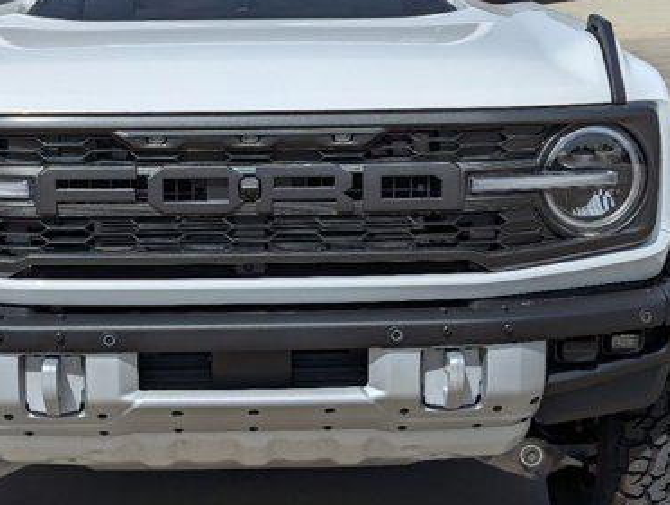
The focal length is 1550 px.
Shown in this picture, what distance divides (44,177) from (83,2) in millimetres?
1076

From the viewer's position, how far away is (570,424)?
341 cm

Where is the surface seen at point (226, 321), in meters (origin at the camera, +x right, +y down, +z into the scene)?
(-0.20, 0.13, 2.86)

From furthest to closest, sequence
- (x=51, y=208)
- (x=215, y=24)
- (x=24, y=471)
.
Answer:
(x=24, y=471)
(x=215, y=24)
(x=51, y=208)

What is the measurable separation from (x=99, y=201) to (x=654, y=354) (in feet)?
3.64

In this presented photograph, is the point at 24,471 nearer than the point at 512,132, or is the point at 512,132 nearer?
the point at 512,132

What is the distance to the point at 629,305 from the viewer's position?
2.97 meters

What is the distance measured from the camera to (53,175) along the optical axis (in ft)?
9.33

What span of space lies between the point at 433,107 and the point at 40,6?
1312 mm

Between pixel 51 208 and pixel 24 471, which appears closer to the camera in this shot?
pixel 51 208

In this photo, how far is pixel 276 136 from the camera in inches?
112

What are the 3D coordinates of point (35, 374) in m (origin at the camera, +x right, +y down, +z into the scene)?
(-0.56, 0.23, 2.87)

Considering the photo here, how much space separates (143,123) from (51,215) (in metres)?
0.24

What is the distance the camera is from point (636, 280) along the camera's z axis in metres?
3.04

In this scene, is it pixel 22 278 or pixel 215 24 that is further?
pixel 215 24

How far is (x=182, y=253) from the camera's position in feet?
9.49

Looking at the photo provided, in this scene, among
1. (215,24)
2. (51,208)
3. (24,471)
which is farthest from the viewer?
(24,471)

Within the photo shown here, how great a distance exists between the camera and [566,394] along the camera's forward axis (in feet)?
10.0

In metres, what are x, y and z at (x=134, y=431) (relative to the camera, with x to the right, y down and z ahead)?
(-0.38, 0.34, 2.94)

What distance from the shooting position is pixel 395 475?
14.3 feet

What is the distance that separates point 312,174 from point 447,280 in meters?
0.33

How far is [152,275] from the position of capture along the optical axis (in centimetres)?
293

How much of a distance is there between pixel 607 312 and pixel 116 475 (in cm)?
183
